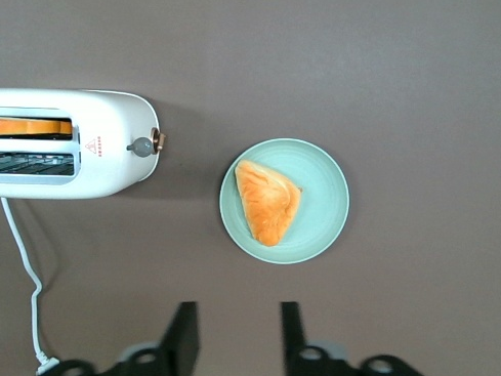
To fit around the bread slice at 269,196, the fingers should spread 3.7 inches.
